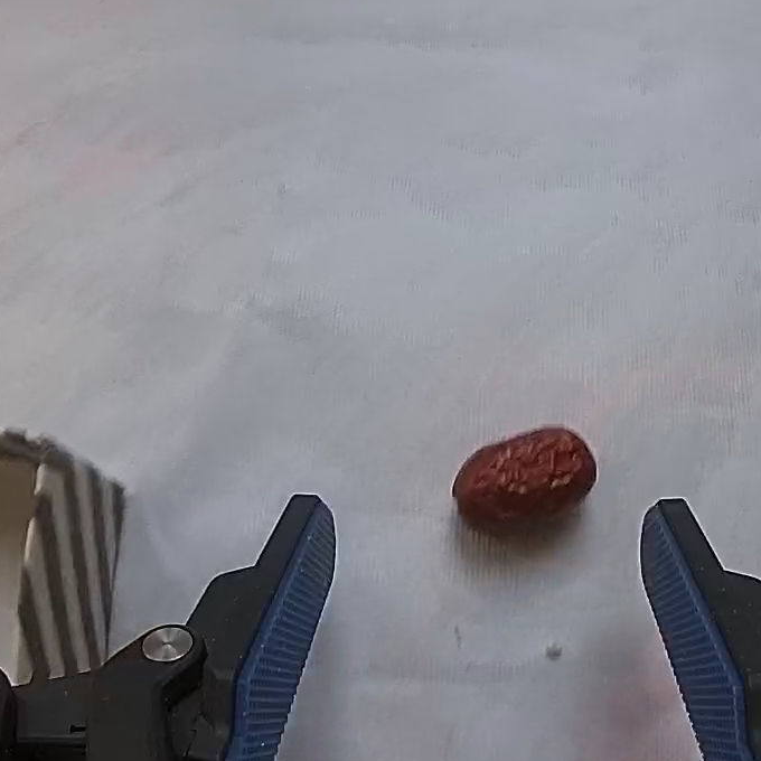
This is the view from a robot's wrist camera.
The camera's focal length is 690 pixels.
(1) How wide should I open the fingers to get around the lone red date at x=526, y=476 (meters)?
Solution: 0.018 meters
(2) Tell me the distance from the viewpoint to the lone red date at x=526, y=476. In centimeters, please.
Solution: 13.0 centimeters
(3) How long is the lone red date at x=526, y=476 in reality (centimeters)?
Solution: 2.9 centimeters
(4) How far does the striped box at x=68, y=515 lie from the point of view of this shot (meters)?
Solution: 0.112 meters
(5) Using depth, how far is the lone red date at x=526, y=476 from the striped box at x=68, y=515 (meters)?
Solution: 0.090 meters
